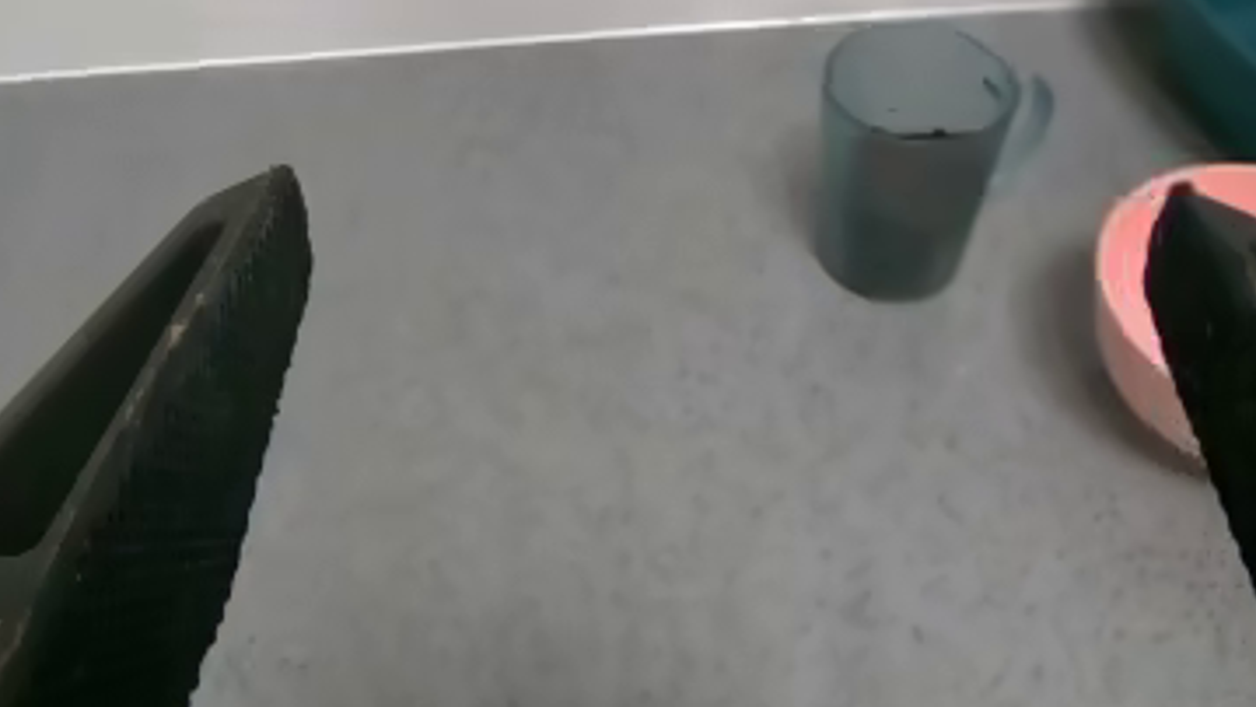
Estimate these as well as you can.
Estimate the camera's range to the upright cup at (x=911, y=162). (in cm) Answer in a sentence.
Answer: Relative to the camera, the upright cup at (x=911, y=162) sits at a depth of 47.7cm.
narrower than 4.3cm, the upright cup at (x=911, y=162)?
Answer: nope
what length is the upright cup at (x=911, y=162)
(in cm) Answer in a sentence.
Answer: The actual length of the upright cup at (x=911, y=162) is close to 12.7cm.
